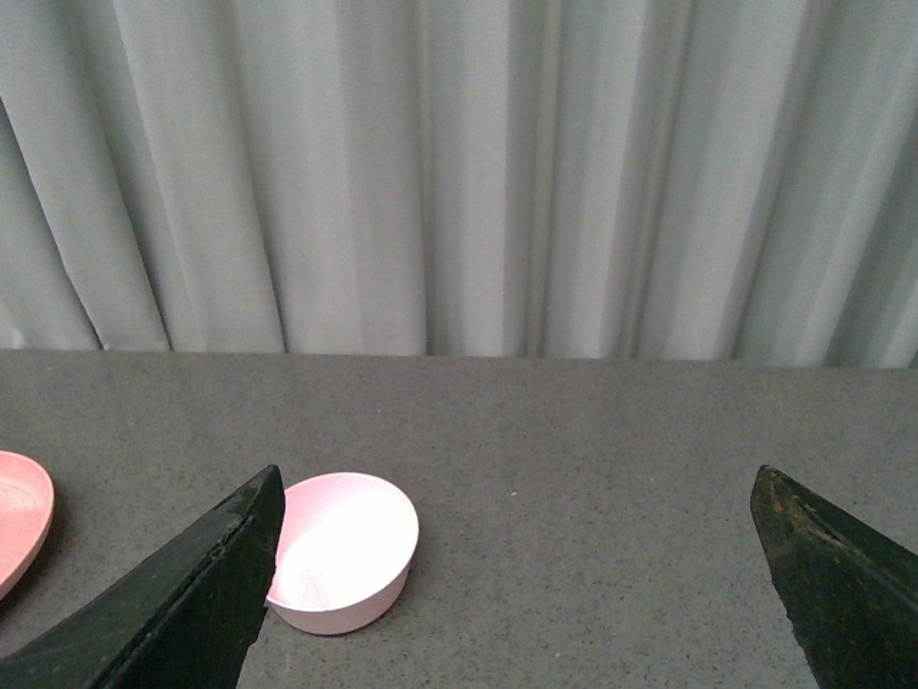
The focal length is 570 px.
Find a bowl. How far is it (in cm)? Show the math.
Position in the image: (344, 553)
Edges: (330, 634), (359, 473)
Apparent span = √((359 − 330)² + (634 − 473)²) = 164 px
Real span ≈ 12.0 cm
Depth = focal length × real span ÷ apparent span = 570 × 12.0 ÷ 164 = 41.7 cm
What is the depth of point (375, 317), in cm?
67.9
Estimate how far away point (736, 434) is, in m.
0.57
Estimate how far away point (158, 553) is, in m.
0.08
